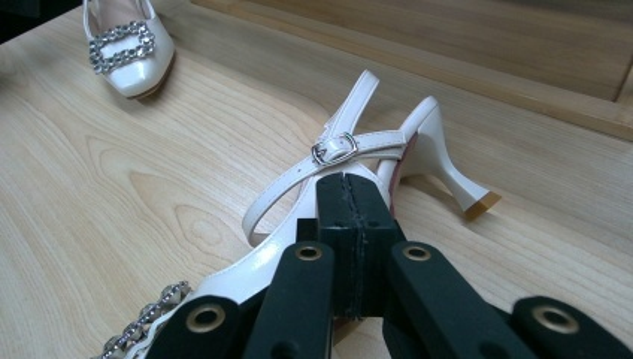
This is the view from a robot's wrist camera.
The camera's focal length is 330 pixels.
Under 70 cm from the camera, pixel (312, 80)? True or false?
true
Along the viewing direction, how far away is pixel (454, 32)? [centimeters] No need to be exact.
29
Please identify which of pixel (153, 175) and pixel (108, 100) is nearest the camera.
pixel (153, 175)
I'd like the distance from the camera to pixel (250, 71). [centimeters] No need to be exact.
30
